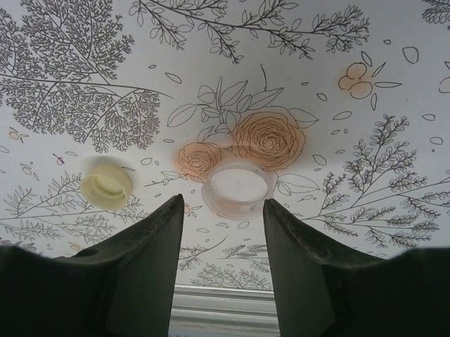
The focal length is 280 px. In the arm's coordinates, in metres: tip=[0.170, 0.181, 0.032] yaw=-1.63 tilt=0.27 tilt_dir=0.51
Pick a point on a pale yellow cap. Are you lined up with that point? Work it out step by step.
Pale yellow cap: pixel (107, 186)
Spot straight below the gripper: (228, 178)
Gap right in the image ≈ -0.082 m
Gap up in the image ≈ -0.017 m
Image right, in the arm's axes = (cos(yaw), sin(yaw)) = (cos(-1.63), sin(-1.63)) = (-0.059, -0.998)
Image up, in the arm's axes = (-sin(yaw), cos(yaw)) = (0.998, -0.059)
Move = gap right × image right + gap up × image up = -0.082 × (-0.059, -0.998) + (-0.017) × (0.998, -0.059) = (-0.012, 0.083) m
Target = tip + move = (0.170, 0.181) + (-0.012, 0.083) = (0.158, 0.264) m
Length of the move = √((-0.012)² + 0.083²) = 0.084 m
Lined up (within 0.02 m)? 0.084 ≥ 0.02, so no
